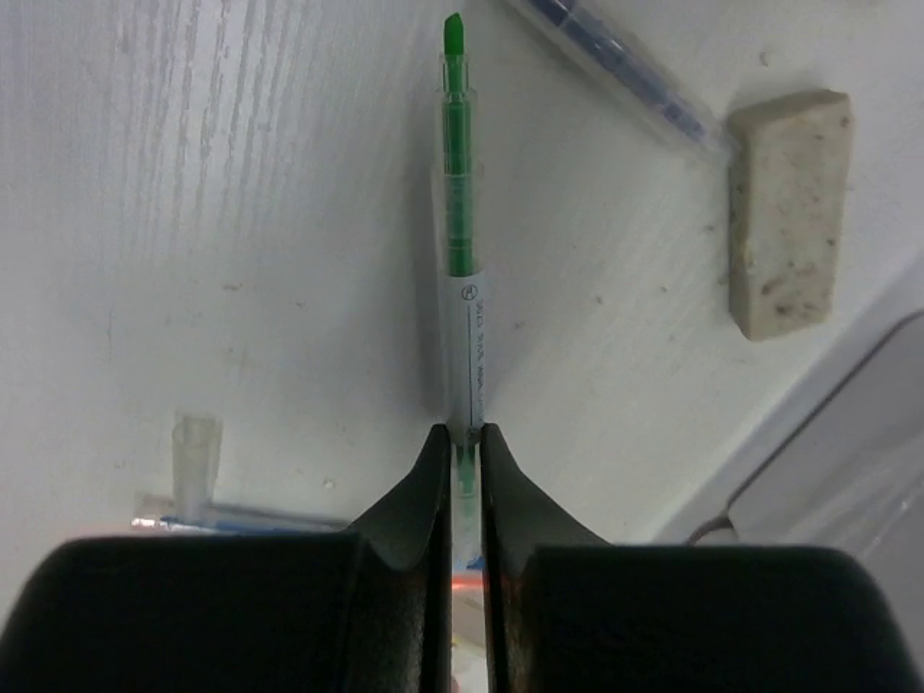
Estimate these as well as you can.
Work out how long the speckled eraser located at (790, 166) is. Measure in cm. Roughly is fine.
Around 5 cm, longest side.
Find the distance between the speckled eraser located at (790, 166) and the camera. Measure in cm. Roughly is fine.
I'd estimate 11 cm.
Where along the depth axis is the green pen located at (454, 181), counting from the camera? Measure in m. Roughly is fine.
I'd estimate 0.11 m.
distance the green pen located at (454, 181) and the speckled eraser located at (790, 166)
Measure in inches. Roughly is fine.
About 3 in apart.
